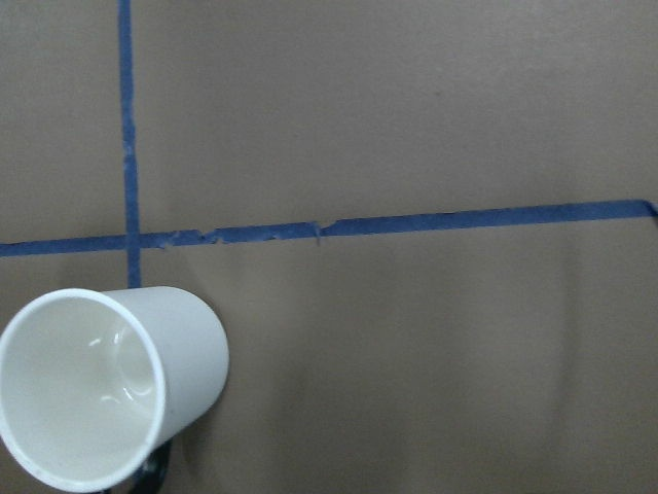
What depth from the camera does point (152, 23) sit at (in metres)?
0.316

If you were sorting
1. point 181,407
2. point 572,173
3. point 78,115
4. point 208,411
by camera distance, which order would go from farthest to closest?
point 78,115 > point 208,411 > point 572,173 > point 181,407

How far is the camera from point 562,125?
0.868ft

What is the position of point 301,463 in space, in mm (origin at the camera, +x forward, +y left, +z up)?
(291, 17, -133)

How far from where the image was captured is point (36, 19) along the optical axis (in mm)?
334

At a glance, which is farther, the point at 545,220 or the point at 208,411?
the point at 208,411

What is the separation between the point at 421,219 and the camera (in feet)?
0.915

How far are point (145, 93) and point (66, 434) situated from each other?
0.213 metres

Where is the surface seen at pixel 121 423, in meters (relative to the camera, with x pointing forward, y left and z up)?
(0.280, 0.123, -0.105)

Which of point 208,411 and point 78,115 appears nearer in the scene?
point 208,411

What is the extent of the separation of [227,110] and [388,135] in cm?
10.4

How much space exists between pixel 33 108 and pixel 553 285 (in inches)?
14.15

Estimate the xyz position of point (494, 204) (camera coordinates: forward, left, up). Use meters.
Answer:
(0.271, -0.093, 0.023)

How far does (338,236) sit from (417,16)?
0.138m

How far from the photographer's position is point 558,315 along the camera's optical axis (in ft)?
0.863

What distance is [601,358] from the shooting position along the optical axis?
0.847 ft

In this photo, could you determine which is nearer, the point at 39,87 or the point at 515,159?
the point at 515,159

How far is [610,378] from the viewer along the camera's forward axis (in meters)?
0.257

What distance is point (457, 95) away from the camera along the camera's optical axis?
0.276 metres

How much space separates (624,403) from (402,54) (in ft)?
0.762

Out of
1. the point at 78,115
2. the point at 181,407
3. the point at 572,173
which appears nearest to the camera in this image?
the point at 181,407

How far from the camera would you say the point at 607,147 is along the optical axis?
10.22 inches

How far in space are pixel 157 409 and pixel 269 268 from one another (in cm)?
10.9
